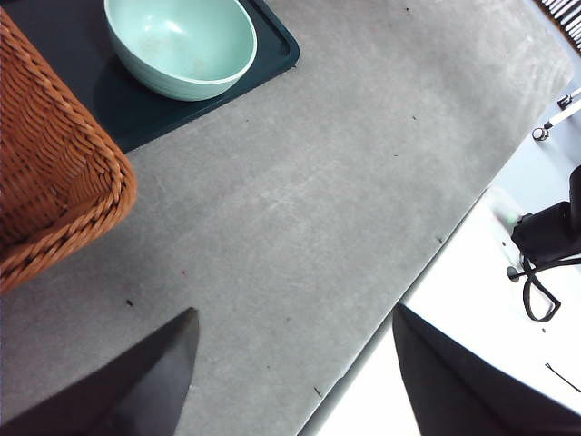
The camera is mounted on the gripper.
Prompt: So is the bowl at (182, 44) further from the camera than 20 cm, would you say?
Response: Yes

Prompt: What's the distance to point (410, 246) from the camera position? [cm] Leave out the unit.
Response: 43.2

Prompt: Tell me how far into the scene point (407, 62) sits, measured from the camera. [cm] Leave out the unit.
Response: 55.4

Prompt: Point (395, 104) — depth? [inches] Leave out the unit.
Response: 20.1

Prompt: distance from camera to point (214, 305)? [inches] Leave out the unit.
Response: 12.5

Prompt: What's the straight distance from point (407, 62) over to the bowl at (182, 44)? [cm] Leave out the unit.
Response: 30.6

